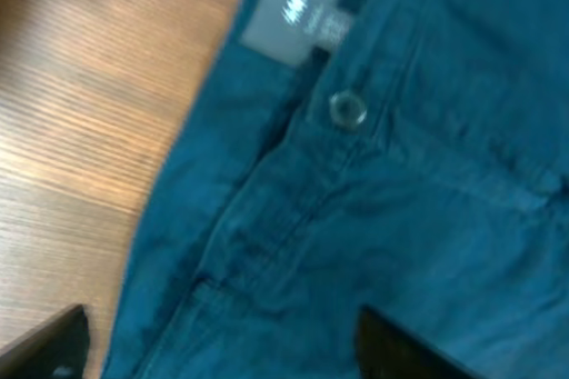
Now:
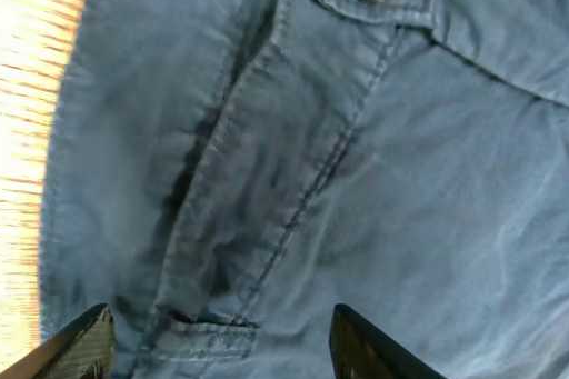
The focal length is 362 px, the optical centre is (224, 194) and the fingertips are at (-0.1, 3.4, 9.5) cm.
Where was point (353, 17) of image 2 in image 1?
[331, 135]
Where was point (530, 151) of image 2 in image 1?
[460, 220]
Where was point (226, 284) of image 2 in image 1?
[238, 271]
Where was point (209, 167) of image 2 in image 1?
[236, 204]
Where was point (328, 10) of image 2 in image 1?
[317, 131]
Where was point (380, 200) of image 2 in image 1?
[344, 239]
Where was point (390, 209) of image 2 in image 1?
[351, 245]
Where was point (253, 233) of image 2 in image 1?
[259, 245]
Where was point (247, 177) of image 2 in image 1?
[258, 212]
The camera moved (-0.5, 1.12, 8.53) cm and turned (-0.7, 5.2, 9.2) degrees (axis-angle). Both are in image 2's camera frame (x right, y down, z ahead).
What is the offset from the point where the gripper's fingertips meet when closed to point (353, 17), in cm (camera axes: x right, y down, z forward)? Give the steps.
Same point in image 1: (331, 135)
Lens distortion: small
Without the rotation = (331, 135) rotated by (0.7, -5.2, -9.2) degrees = (286, 118)
Parallax in y = 118 − 17 = 101 px
Pixels from centre = 118 − 194 = -76 px
Depth = (focal length × move down − pixels from centre × move ahead) / parallax = (362 × 1.12 − (-76) × 8.53) / 101 = (405.44 − (-648.28)) / 101 = 1053.72 / 101 = 10.4 cm
Right of the camera = (x − centre x) × depth / focal length = (353 − 224) × 10.4 / 362 = 3.7 cm
Down from the camera = (y − centre y) × depth / focal length = (17 − 194) × 10.4 / 362 = -5.1 cm
From the fingertips = (right, down, depth) − fingertips = (3.7, -5.1, 10.4) − (-0.1, 3.4, 9.5) = (3.8, -8.5, 0.9) cm
If I closed now, would that point be between the fingertips? no
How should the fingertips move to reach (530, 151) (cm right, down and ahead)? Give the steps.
Same point in image 1: (460, 220)
Lens distortion: small
Without the rotation = (460, 220) rotated by (0.7, -5.2, -9.2) degrees = (416, 181)
Parallax in x = 416 − 530 = -114 px
Pixels from centre = 416 − 224 = 192 px
Depth = (focal length × move right − pixels from centre × move ahead) / parallax = (362 × (-0.5) − 192 × 8.53) / (-114) = (-181 − 1637.76) / (-114) = -1818.76 / (-114) = 16.0 cm
Right of the camera ≈ 13.7 cm
Down from the camera ≈ -1.9 cm
From the fingertips = (right, down, depth) − fingertips = (13.7, -1.9, 16.0) − (-0.1, 3.4, 9.5) = (13.8, -5.3, 6.5) cm
If I closed now, would that point be between the fingertips? no
